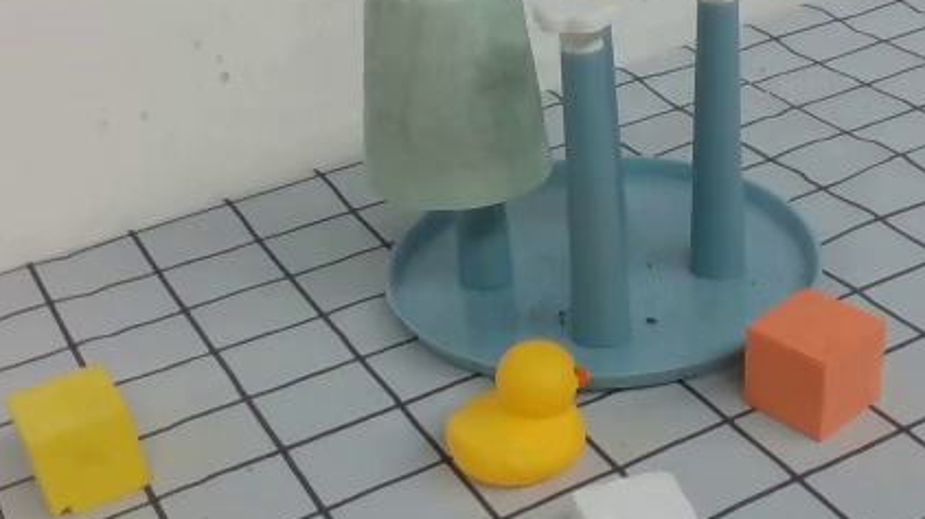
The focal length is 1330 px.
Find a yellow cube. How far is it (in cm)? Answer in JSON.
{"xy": [73, 421], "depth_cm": 47.6}
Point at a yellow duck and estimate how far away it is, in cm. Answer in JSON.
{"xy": [518, 436], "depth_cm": 47.5}
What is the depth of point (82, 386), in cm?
49.3
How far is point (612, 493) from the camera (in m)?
0.431
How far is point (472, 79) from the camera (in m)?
0.528
